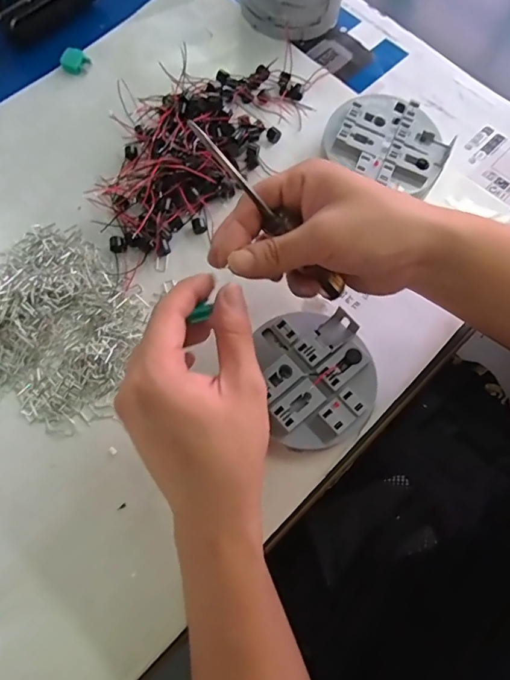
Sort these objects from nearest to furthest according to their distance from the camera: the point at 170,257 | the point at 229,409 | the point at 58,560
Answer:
the point at 229,409 < the point at 58,560 < the point at 170,257

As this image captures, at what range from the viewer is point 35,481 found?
12.29 inches

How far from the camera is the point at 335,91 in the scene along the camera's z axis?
0.434 m

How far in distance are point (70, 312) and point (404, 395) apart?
0.882 feet

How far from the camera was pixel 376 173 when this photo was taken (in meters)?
0.359

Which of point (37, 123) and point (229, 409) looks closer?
point (229, 409)

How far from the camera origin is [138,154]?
0.393 m

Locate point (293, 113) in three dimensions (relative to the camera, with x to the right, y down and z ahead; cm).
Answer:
(3.6, -21.5, 41.7)

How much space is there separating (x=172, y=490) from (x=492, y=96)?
1.524ft

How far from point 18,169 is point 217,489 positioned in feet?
1.125

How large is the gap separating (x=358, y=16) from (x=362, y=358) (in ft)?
1.262

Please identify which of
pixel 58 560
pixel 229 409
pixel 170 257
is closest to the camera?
pixel 229 409

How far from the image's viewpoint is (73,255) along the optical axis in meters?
0.362

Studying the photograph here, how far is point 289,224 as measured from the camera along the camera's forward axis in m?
0.270

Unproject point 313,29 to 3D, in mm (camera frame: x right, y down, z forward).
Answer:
(59, -313, 443)

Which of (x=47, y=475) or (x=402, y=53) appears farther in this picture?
(x=402, y=53)

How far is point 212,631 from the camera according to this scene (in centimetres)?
22.5

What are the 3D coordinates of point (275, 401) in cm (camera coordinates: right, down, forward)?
(1.4, 4.3, 31.2)

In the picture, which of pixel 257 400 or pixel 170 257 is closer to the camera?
pixel 257 400

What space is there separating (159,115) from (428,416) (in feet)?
1.406

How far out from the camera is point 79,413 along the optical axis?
326 mm

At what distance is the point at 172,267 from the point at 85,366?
0.108 metres

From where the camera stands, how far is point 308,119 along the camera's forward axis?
41.5cm
